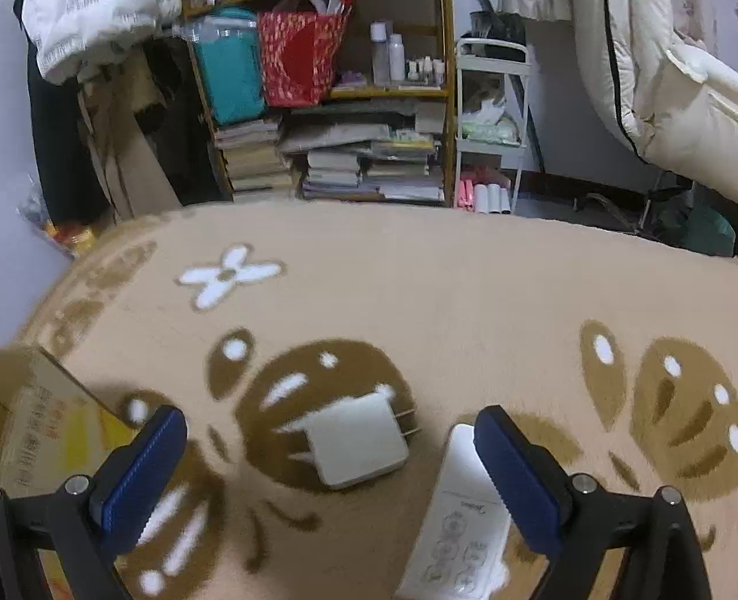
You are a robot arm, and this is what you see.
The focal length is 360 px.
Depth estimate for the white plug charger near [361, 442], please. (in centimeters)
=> Approx. 19.3 cm
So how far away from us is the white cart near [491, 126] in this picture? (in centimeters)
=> Approx. 85.8 cm
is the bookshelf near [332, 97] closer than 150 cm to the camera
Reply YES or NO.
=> YES
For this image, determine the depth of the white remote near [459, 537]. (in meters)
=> Approx. 0.156 m
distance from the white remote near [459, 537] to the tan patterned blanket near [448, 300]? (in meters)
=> Approx. 0.186 m
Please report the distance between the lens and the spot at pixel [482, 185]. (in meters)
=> Approx. 1.026 m
